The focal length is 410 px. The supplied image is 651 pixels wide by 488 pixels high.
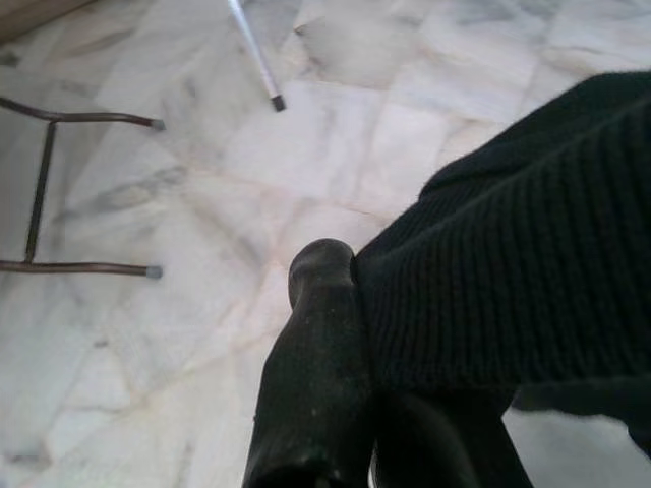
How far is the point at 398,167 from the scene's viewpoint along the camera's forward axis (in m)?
0.79

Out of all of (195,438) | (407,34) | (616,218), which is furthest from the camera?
(407,34)

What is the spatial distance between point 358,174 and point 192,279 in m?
0.39

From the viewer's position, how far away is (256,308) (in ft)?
2.53

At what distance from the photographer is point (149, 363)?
0.79 metres

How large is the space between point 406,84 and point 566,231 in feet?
2.85

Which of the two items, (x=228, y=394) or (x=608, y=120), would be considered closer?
(x=608, y=120)

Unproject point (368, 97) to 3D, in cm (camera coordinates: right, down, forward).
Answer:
(9.2, -31.7, 86.4)

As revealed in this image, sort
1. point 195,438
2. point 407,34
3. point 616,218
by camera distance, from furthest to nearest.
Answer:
point 407,34 > point 195,438 > point 616,218

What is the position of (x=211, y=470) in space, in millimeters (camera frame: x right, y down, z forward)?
(-190, 371, 683)

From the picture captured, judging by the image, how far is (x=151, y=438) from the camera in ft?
2.44

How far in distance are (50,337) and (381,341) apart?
101.8 cm

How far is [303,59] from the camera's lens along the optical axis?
947 millimetres

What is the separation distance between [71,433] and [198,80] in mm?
820

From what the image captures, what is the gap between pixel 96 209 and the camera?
94.1 centimetres

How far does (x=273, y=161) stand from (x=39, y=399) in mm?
678

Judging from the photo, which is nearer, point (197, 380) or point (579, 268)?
point (579, 268)

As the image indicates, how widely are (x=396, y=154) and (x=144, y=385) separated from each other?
65.7cm

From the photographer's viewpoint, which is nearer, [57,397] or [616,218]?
[616,218]

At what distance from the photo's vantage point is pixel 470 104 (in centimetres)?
80.6

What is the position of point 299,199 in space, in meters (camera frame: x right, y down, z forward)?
(-0.051, -0.095, 0.821)

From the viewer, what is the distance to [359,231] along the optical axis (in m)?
0.77

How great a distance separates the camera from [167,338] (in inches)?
31.44
